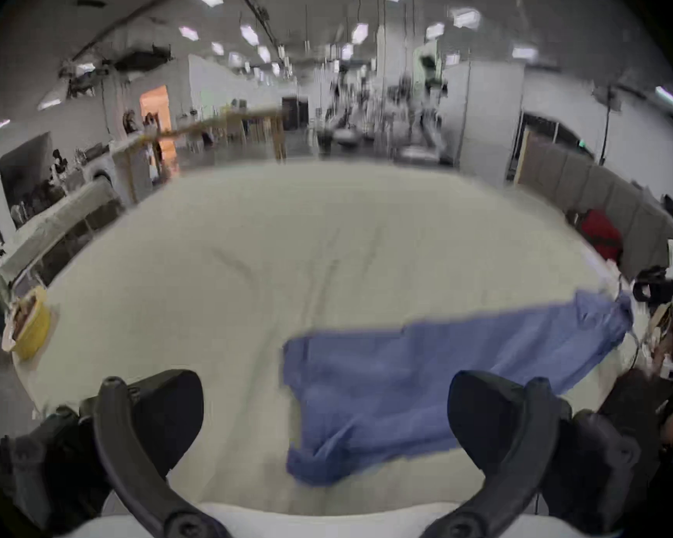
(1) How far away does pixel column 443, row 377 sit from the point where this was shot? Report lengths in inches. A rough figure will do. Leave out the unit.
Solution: 9
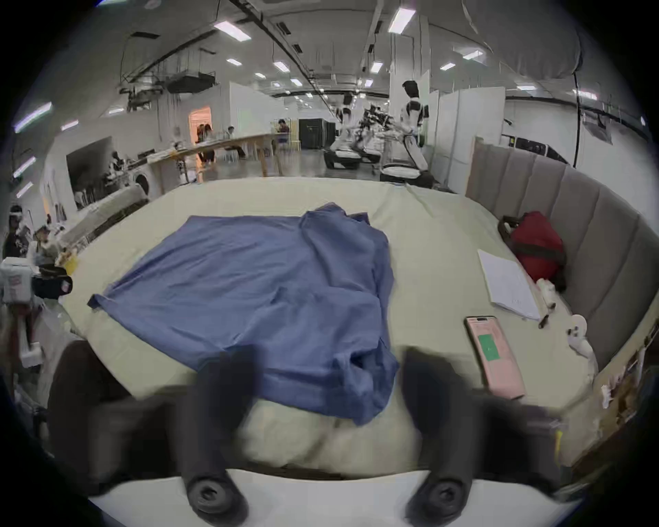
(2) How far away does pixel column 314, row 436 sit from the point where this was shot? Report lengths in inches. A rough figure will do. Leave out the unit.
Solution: 6
